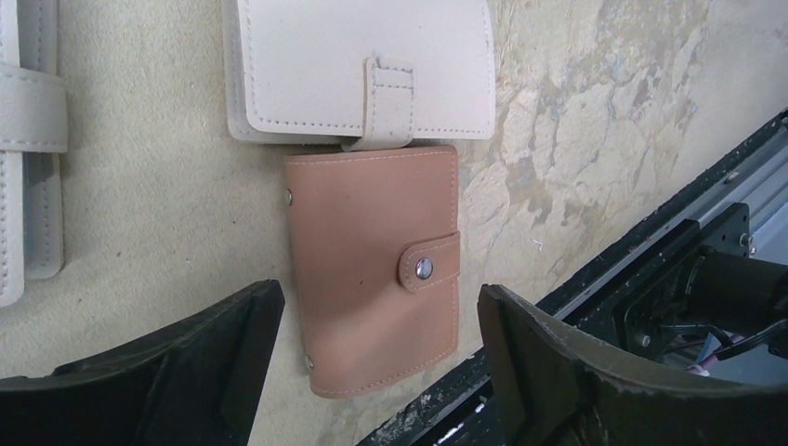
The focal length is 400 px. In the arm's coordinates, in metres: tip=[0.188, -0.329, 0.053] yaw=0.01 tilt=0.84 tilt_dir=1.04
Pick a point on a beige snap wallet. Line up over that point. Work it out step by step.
Beige snap wallet: at (373, 199)
Where the gripper would land: (357, 278)
Error right in the picture ~ 0.006 m
Error up in the picture ~ 0.032 m
Picture right, in the arm's axes = (cos(yaw), sin(yaw)) = (cos(0.01), sin(0.01)) = (1.000, 0.010)
Picture up, in the arm's axes = (-sin(yaw), cos(yaw)) = (-0.010, 1.000)
Move = error right * picture right + error up * picture up = 0.006 * (1.000, 0.010) + 0.032 * (-0.010, 1.000) = (0.006, 0.032) m
New position = tip + move = (0.188, -0.329) + (0.006, 0.032) = (0.194, -0.297) m
Length of the move = sqrt(0.006**2 + 0.032**2) = 0.033 m
Lined up to begin with (within 0.02 m)? 0.033 >= 0.02, so no
